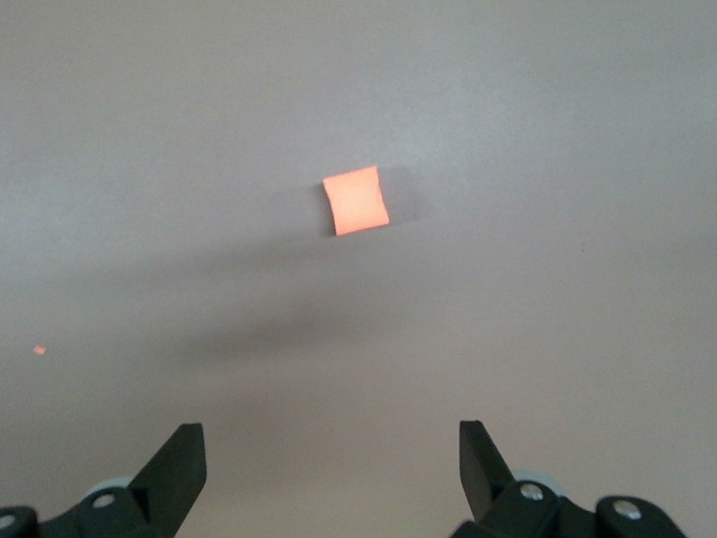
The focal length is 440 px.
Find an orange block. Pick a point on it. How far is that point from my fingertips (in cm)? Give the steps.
Where the fingertips would meet: at (332, 428), depth ≈ 16.4 cm
Orange block: at (352, 191), depth ≈ 47.8 cm
Ahead = object depth − fingertip depth = 47.8 − 16.4 = 31.4 cm
Right of the fingertips ≈ 0.1 cm
Down from the fingertips ≈ -14.7 cm
Distance = √(ahead² + right² + down²) = √(31.4² + 0.1² + (-14.7)²) = 34.7 cm
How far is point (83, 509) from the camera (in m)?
0.10
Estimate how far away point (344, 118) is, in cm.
51.2
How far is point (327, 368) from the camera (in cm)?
56.8
